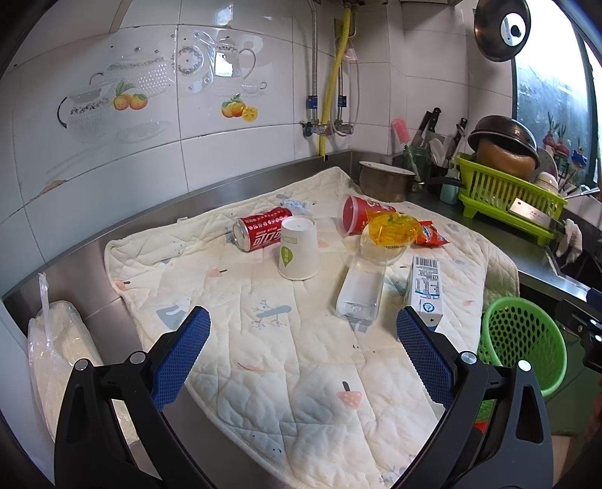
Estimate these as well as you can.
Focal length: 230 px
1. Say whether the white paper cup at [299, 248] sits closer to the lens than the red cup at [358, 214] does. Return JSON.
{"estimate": true}
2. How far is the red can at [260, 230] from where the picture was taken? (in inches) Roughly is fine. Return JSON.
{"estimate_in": 16}
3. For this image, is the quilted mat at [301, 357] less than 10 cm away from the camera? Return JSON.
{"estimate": false}
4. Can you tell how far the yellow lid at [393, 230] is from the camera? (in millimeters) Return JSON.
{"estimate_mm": 358}
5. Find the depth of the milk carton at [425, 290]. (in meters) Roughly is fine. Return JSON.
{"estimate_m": 0.25}
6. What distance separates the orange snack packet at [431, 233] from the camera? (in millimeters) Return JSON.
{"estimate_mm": 423}
